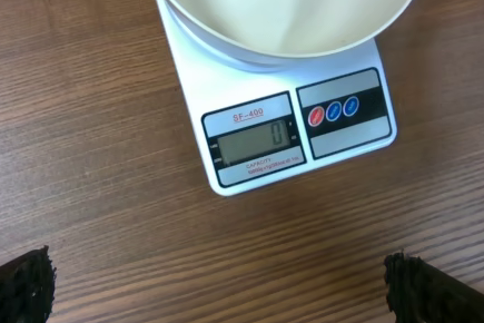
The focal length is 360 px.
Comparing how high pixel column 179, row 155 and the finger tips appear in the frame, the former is higher.
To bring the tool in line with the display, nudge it right.
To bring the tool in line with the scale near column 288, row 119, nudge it right.
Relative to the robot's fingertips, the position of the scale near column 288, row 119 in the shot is higher.
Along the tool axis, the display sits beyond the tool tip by 16.8 cm.
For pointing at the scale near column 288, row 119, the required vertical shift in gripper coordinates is down.
